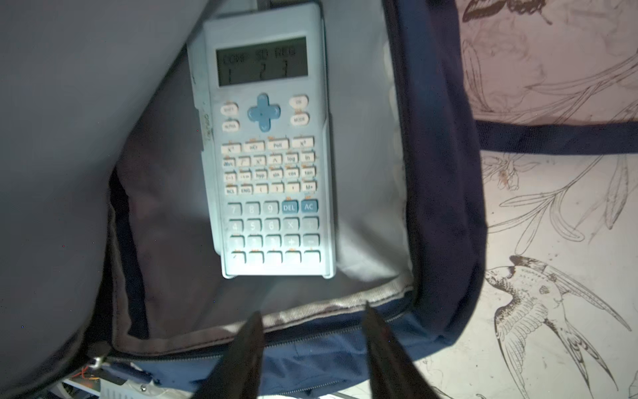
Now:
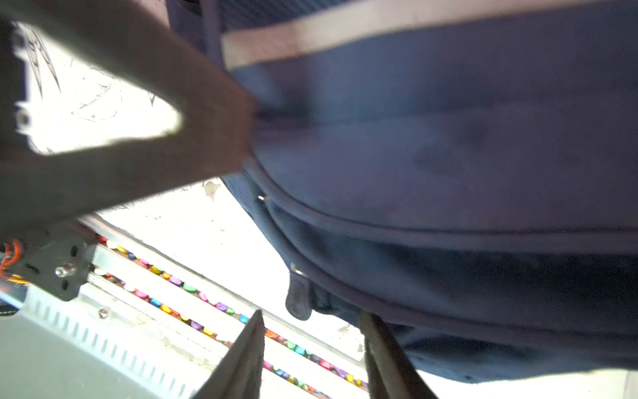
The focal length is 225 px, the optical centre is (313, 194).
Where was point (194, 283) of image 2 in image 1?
hidden
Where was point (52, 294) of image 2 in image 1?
[113, 382]
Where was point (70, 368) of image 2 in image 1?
out of view
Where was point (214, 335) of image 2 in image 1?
hidden
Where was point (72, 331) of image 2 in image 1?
out of view
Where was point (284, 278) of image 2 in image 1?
hidden
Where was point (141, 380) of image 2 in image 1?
out of view
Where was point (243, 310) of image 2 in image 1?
hidden
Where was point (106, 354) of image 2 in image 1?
out of view
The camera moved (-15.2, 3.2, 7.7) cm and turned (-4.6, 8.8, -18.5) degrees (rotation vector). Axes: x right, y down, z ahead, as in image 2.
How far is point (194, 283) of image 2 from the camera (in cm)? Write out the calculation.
Same point in image 1: hidden, so can't triangulate
Depth by eye ≈ 20.6 cm
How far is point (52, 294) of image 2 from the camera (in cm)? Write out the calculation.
Same point in image 1: (113, 382)
Lens distortion: small, but non-square pixels can throw off triangulation
Depth by eye ≈ 21.3 cm
